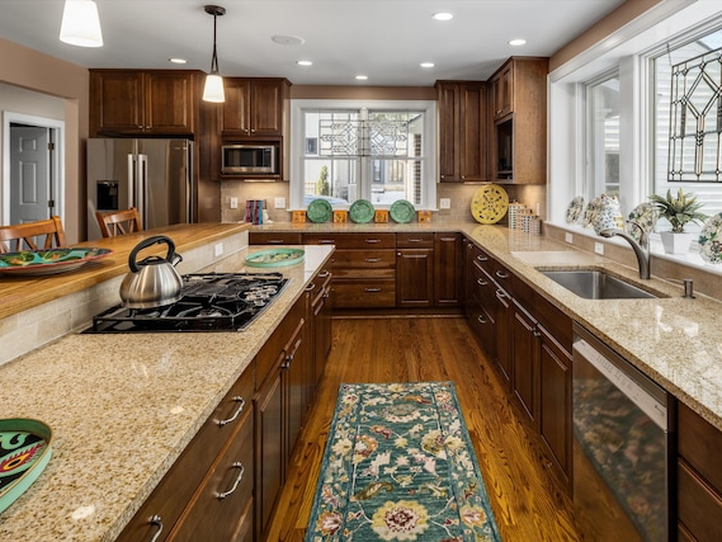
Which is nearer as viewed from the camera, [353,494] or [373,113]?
[353,494]

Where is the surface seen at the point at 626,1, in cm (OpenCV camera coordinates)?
(157, -159, 299)

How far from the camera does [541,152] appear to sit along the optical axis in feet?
14.5

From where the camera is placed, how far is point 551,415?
7.38 ft

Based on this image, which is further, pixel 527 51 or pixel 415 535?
pixel 527 51

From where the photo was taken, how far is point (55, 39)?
4.18 metres

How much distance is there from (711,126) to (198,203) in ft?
14.2

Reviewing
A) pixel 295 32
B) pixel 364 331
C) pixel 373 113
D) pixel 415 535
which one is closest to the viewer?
pixel 415 535

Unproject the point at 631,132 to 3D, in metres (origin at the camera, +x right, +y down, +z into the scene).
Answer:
(1.73, -0.88, 3.24)

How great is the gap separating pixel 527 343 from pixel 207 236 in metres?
1.88

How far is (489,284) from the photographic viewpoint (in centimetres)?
379

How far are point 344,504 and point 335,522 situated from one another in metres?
0.12

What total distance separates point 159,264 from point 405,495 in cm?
137

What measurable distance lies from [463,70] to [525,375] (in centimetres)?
334

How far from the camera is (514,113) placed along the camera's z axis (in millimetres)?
4411

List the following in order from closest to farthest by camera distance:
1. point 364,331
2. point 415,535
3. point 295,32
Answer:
1. point 415,535
2. point 295,32
3. point 364,331

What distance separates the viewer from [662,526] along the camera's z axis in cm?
127

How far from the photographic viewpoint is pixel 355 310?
530 cm

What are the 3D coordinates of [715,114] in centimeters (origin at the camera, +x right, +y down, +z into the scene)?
(175, -77, 249)

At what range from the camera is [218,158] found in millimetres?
5471

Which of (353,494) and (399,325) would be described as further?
(399,325)

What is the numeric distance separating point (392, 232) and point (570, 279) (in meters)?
2.49

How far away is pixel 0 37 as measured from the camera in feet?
13.7
